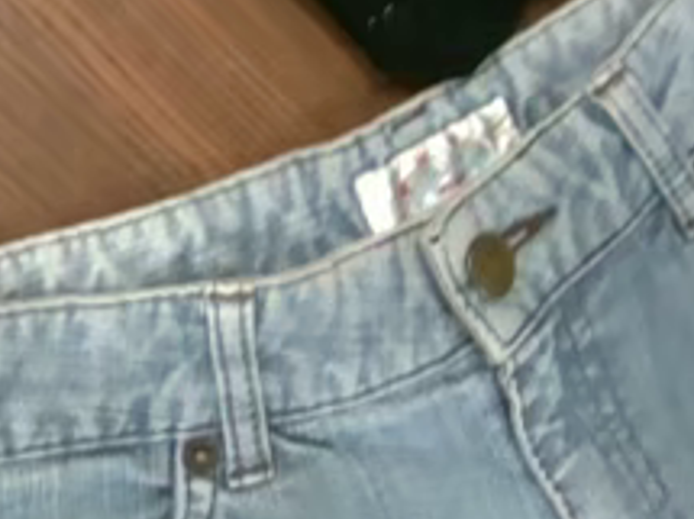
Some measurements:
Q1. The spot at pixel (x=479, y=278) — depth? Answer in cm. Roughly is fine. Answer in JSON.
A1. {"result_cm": 30}

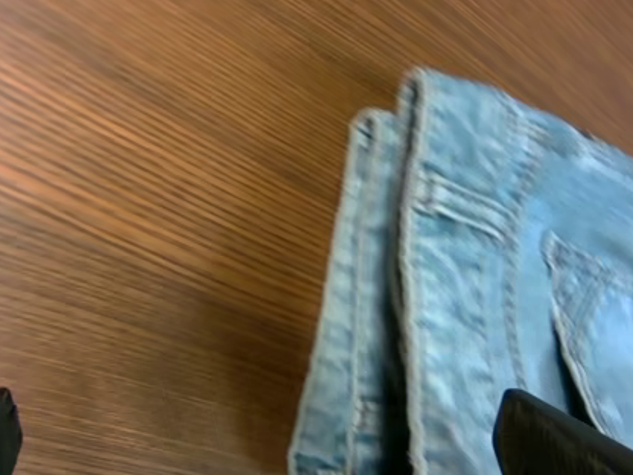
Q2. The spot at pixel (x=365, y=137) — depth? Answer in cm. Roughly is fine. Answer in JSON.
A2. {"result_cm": 20}

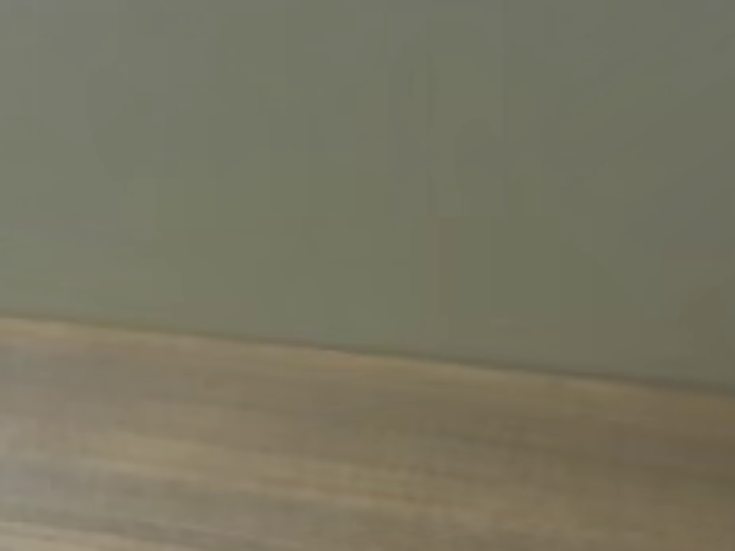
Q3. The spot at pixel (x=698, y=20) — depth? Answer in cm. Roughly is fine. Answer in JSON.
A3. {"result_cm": 54}

